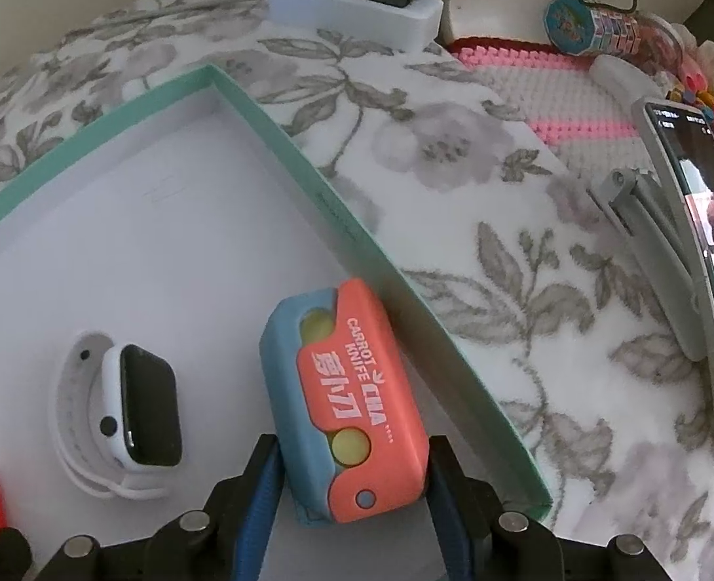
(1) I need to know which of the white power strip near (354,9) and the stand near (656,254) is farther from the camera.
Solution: the white power strip
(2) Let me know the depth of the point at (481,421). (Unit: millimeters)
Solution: 116 millimeters
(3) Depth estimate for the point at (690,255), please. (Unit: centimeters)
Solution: 12.8 centimeters
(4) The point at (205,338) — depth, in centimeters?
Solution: 14.0 centimeters
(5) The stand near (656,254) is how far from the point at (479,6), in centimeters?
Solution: 21.2 centimeters
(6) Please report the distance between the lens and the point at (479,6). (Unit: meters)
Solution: 0.236 meters
